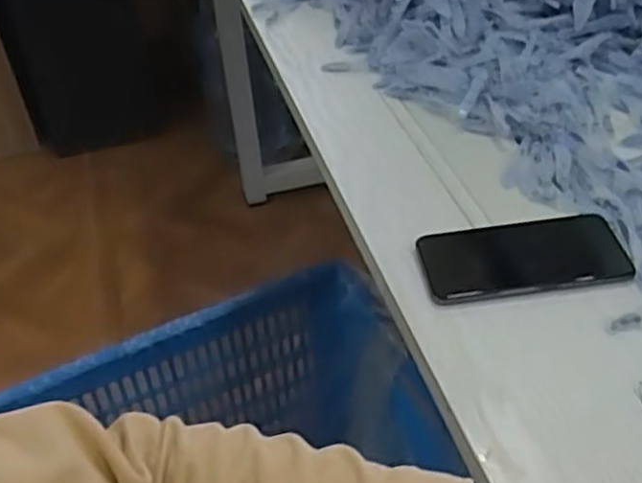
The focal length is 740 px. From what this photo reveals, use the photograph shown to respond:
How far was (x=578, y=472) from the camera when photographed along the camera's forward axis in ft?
1.49

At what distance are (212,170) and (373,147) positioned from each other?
3.661 ft

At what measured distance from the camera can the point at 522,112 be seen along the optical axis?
2.343 feet

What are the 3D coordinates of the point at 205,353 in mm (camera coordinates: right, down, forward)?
(-170, 164, 1084)

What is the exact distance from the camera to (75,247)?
172.2 centimetres

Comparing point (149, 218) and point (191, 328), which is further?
point (149, 218)

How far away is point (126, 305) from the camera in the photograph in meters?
1.64

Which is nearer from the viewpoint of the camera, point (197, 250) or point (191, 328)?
point (191, 328)

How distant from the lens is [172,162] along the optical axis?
1.82 m

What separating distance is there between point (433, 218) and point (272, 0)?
503 millimetres

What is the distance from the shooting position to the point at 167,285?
64.69 inches

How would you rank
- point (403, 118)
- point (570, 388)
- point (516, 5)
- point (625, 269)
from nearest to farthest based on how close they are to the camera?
point (570, 388) → point (625, 269) → point (403, 118) → point (516, 5)

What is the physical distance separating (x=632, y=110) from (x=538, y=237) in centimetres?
22.2

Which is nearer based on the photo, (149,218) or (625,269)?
(625,269)

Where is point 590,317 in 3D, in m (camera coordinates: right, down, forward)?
(0.197, 0.056, 0.535)

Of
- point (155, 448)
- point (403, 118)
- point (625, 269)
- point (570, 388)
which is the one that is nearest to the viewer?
point (155, 448)

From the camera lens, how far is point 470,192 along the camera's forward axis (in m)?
0.66

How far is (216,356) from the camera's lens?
3.585 ft

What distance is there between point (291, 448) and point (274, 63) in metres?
0.57

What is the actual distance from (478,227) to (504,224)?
24 mm

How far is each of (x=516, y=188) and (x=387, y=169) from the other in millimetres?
121

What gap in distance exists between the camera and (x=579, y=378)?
1.634 feet

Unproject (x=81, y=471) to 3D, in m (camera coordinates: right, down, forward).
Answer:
(-0.117, 0.113, 0.361)
